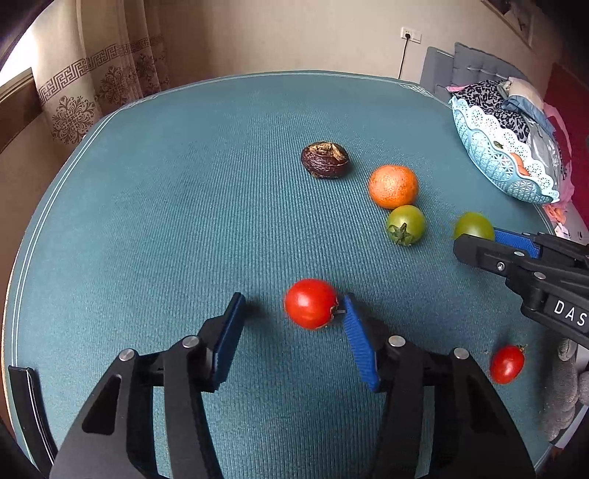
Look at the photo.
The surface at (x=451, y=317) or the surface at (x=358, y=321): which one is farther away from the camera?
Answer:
It's the surface at (x=451, y=317).
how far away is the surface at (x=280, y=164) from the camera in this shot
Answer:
Approximately 0.192 meters.
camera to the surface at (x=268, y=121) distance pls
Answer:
It's about 0.236 meters away.
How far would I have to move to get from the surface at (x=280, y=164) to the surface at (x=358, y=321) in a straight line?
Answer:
It's about 0.149 meters.
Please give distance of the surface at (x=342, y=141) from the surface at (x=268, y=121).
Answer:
approx 0.089 meters
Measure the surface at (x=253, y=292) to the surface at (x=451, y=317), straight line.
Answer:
Estimated: 0.133 meters.
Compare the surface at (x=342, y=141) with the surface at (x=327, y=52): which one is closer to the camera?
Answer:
It looks like the surface at (x=342, y=141) is nearer.
